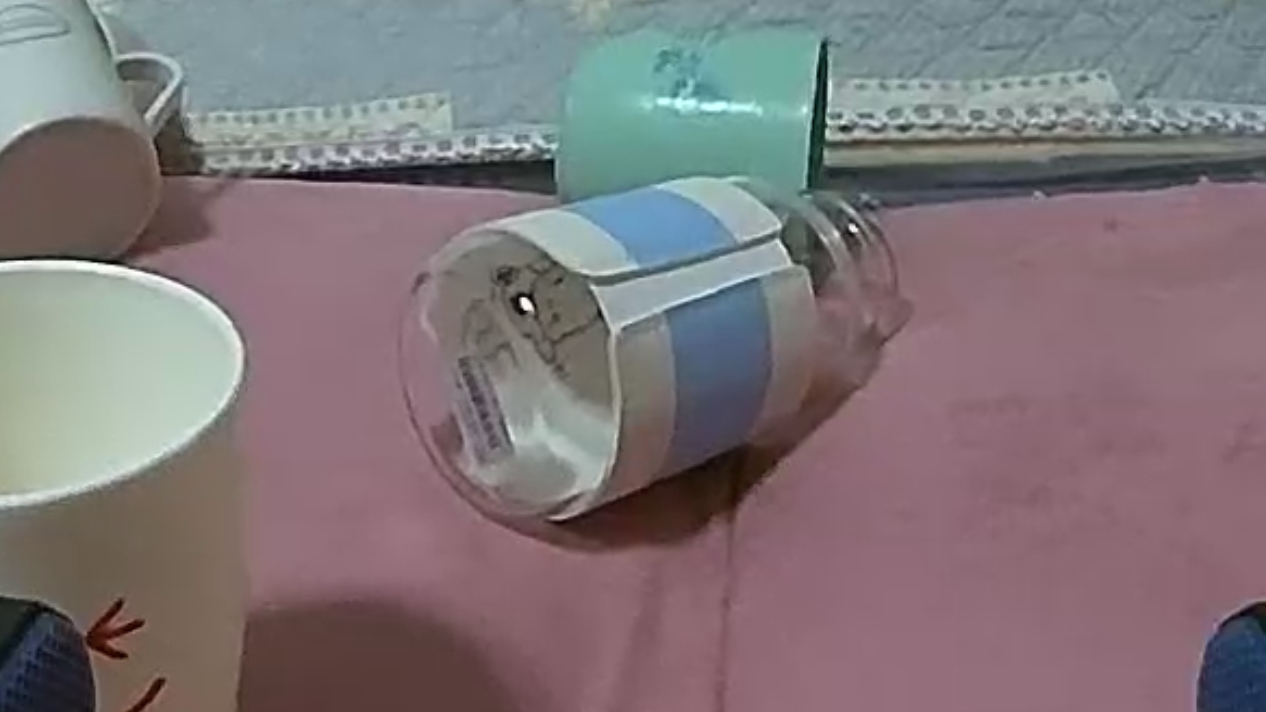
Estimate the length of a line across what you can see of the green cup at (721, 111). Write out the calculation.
Actual size ≈ 9.2 cm
Edge pixels: (561, 116), (826, 108)
Size in pixels = √((826 - 561)² + (116 - 108)²) = 265 px
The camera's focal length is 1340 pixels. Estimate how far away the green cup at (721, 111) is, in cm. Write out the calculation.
Distance from the camera = focal length · actual size / size in pixels = 1340 · 9.2 / 265 = 46.5 cm
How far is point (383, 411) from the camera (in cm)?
38.5
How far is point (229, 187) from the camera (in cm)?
54.4
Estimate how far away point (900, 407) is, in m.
0.376
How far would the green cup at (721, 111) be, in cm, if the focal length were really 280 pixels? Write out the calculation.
Distance from the camera = focal length · actual size / size in pixels = 280 · 9.2 / 265 = 9.7 cm
